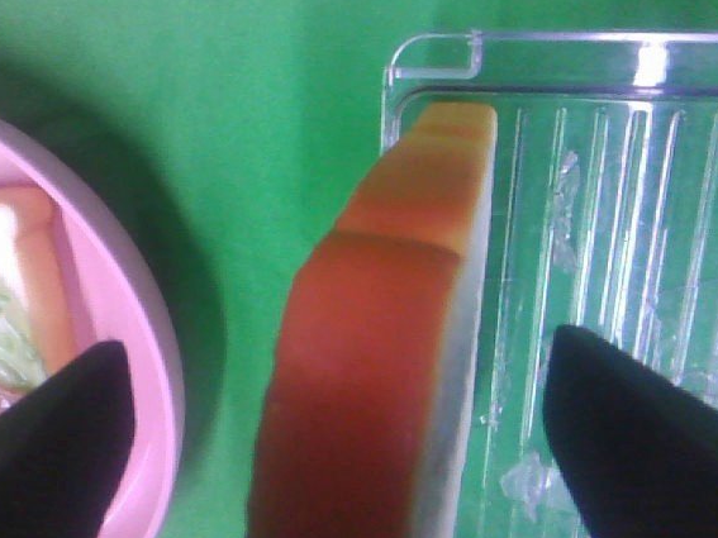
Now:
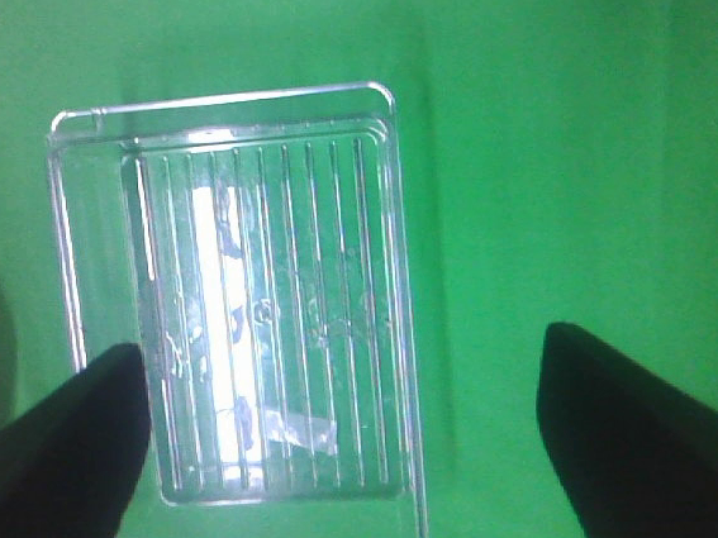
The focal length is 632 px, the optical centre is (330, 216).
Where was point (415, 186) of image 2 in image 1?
out of view
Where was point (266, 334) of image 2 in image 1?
hidden
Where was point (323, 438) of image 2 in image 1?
hidden
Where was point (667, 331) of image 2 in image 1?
out of view
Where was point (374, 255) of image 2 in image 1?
out of view
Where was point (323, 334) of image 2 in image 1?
hidden
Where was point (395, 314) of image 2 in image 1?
out of view
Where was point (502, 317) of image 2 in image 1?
out of view
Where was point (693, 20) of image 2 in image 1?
out of view
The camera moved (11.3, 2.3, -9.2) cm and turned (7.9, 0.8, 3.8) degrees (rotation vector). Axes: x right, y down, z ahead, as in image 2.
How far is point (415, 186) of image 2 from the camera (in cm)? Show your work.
Same point in image 1: out of view, so can't triangulate
Estimated depth ≈ 27.9 cm
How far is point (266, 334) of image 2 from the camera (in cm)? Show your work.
Same point in image 1: hidden, so can't triangulate
Estimated depth ≈ 29.2 cm
